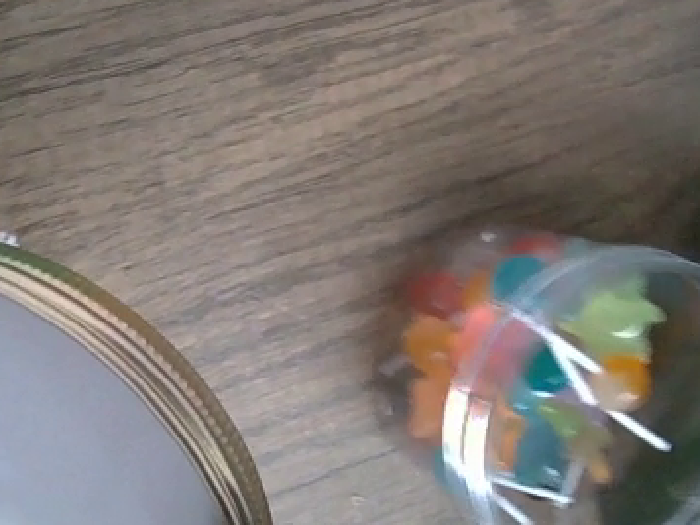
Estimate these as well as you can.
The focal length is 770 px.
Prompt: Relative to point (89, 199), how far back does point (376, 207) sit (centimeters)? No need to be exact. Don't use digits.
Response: Three centimetres.

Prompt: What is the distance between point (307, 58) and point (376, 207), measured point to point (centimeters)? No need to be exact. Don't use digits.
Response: Four centimetres.

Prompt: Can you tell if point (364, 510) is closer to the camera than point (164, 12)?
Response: No.

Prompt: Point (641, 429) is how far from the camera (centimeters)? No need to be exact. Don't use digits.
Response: Twenty-one centimetres.

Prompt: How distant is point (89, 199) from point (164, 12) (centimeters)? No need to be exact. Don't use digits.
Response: Five centimetres.

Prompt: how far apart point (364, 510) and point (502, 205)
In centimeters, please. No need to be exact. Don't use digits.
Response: Ten centimetres.

